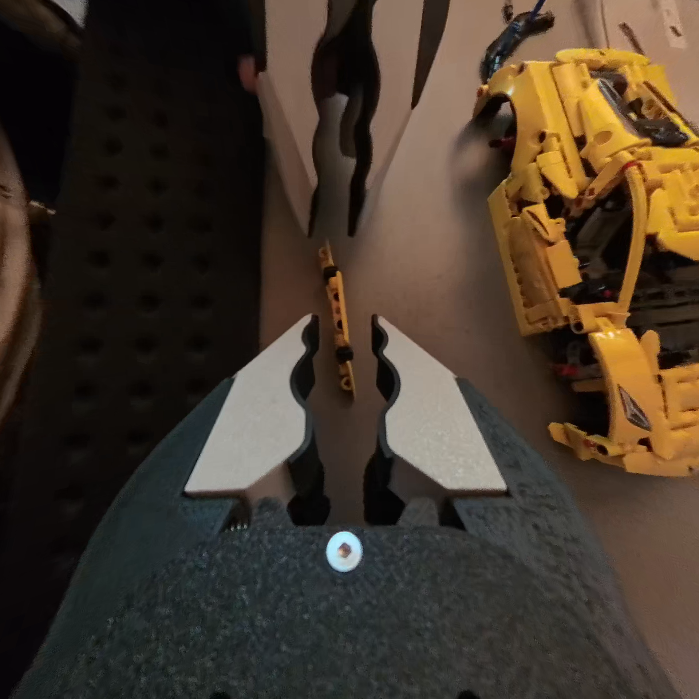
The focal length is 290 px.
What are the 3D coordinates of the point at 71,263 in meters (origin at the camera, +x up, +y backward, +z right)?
(0.042, -0.141, -0.134)

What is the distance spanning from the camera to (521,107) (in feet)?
0.574

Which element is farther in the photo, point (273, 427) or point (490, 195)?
point (490, 195)

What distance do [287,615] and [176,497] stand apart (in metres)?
0.034

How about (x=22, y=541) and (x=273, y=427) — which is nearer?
(x=273, y=427)

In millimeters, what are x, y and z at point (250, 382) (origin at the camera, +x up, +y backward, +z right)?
(-11, -93, -31)

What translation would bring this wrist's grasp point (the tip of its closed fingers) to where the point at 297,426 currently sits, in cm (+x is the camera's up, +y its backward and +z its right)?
(-3.5, 7.5, -1.3)

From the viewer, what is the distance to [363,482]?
163 mm

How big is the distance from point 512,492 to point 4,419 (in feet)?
0.890

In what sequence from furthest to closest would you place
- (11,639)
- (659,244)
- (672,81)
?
1. (672,81)
2. (659,244)
3. (11,639)

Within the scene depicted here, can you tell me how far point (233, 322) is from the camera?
152mm

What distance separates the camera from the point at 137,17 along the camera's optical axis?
172 mm

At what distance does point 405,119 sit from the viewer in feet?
0.469

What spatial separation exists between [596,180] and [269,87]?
0.172 metres

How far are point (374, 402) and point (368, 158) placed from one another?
128mm

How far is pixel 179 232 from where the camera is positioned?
15.3 centimetres

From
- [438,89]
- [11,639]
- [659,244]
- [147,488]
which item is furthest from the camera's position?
[438,89]

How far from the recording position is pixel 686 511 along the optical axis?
0.189m

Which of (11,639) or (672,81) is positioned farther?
(672,81)

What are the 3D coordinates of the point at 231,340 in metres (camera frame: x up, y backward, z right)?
(0.004, -0.150, -0.060)

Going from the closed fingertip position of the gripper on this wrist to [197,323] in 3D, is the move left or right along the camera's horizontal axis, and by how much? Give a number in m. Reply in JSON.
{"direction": "left", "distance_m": 0.075}

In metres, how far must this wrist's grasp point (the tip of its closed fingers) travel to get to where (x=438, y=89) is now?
0.208

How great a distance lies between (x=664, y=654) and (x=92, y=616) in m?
0.290

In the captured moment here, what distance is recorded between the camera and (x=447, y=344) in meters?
0.186

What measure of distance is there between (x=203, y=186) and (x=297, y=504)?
178 mm

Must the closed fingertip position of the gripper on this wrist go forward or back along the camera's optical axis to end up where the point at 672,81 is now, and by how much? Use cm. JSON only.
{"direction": "forward", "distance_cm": 10.3}

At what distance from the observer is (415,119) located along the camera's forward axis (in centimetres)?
21.5
